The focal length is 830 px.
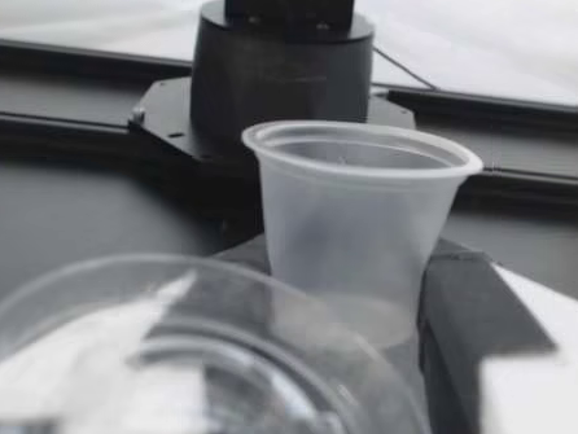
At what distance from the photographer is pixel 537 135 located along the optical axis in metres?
0.693

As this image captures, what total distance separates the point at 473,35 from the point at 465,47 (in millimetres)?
15

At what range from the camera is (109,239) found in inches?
18.48

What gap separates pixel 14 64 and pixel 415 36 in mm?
398

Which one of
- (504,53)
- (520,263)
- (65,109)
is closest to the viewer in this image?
(520,263)

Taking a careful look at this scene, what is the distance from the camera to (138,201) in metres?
0.515

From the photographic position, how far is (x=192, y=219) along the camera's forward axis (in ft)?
1.630

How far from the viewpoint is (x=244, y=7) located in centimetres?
55.6

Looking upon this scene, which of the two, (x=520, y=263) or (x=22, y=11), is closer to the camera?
(x=520, y=263)

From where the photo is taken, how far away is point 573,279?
0.470 metres

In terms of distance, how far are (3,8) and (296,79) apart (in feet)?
1.505

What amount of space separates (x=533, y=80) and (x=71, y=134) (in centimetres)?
47.1

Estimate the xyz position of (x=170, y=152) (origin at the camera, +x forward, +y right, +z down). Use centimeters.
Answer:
(54.7, -7.7, -4.2)

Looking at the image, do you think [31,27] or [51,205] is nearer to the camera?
[51,205]

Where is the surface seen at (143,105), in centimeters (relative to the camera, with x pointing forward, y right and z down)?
(58.7, -10.1, -7.8)

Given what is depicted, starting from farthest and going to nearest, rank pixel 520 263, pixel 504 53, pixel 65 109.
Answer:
pixel 504 53 > pixel 65 109 > pixel 520 263

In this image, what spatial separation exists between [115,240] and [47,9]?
48.2cm

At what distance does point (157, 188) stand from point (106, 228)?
0.204ft

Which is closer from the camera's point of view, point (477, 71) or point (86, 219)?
point (86, 219)

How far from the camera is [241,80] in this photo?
1.751ft

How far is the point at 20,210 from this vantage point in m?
0.492

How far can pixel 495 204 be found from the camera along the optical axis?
556 millimetres

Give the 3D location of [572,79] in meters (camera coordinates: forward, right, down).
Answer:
(0.800, 0.280, -0.136)
